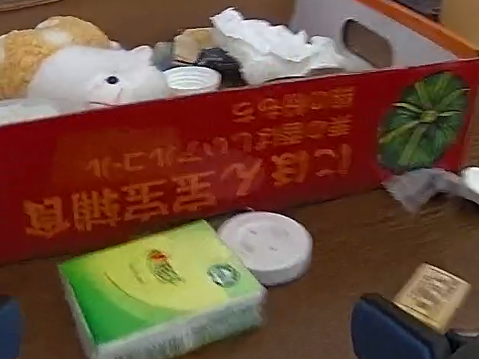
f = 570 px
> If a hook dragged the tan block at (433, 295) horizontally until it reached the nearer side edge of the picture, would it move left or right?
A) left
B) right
B
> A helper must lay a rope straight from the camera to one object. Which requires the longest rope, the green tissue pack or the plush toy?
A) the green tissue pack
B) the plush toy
B
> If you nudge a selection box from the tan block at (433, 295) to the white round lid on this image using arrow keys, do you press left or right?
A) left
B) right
A
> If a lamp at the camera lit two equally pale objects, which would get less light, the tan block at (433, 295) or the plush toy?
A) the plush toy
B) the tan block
A
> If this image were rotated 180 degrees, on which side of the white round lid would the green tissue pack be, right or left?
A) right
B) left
A
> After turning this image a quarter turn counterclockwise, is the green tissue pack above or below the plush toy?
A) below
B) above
B
